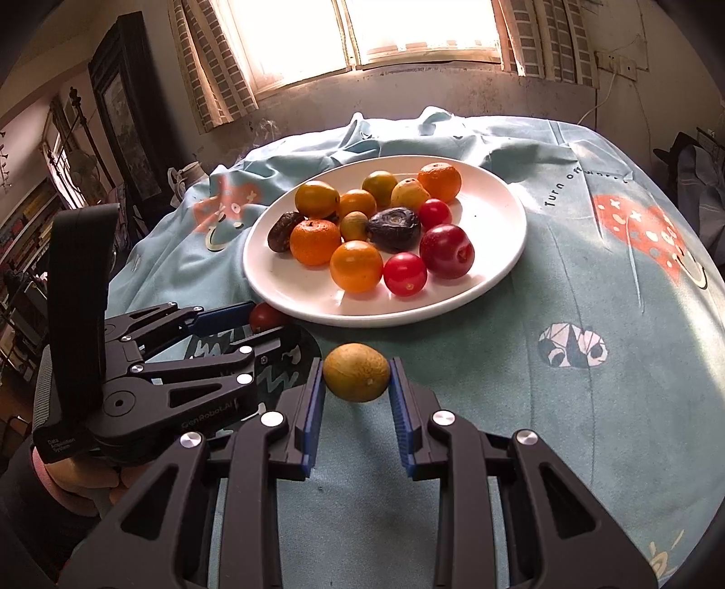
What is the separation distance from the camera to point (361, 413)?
0.145 metres

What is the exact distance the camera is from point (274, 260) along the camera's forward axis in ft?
0.830

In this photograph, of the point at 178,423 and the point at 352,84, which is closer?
the point at 178,423

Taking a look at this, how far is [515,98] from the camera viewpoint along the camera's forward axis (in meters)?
0.688

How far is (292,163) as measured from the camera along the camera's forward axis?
0.383 metres

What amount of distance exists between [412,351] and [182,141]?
5.789 feet

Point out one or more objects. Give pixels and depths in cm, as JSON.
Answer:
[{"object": "yellow-green fruit", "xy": [356, 373], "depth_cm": 10.6}]

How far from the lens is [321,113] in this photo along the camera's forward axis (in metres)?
0.972

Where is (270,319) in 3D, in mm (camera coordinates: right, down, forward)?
(-63, 17, 191)

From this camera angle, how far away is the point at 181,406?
0.089 m

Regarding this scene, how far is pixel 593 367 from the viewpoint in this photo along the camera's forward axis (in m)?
0.119

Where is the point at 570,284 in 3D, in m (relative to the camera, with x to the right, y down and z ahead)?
(0.155, -0.008, 0.161)

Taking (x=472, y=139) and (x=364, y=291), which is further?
(x=472, y=139)

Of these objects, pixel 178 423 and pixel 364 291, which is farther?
pixel 364 291

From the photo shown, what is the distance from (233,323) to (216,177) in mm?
349

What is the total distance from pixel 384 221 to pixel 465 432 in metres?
0.186

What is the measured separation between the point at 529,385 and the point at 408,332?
8.4 centimetres

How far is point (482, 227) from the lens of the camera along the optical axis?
0.230 m
